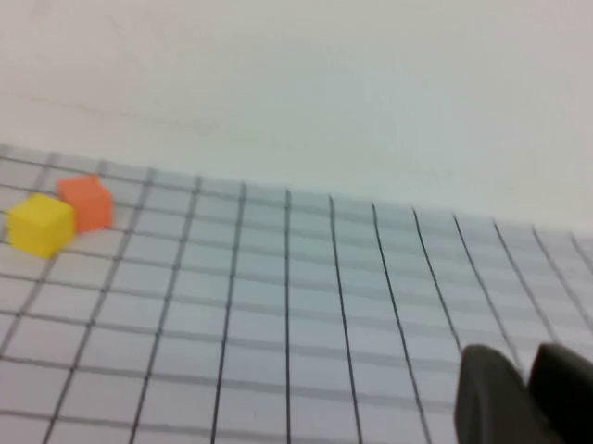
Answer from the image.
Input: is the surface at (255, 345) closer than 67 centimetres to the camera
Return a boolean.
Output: true
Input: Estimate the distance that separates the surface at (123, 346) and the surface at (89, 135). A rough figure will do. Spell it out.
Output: twenty-six centimetres
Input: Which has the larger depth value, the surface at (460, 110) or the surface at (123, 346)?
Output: the surface at (460, 110)
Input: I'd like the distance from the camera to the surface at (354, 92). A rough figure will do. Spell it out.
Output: fifty-six centimetres
